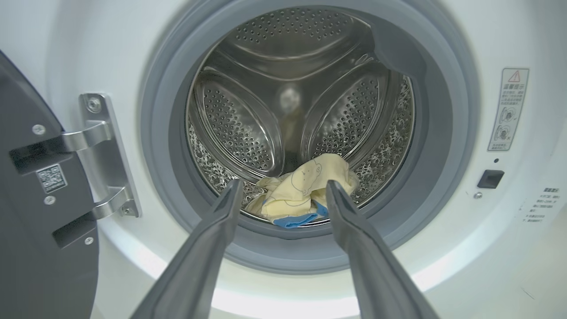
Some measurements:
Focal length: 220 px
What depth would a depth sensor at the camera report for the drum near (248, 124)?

21 inches

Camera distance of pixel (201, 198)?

11 inches

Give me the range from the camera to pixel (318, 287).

12 inches

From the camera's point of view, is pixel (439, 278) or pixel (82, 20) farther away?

pixel (439, 278)

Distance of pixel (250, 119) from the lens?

21 inches

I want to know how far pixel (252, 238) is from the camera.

12 inches

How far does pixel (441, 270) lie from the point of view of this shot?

11 inches

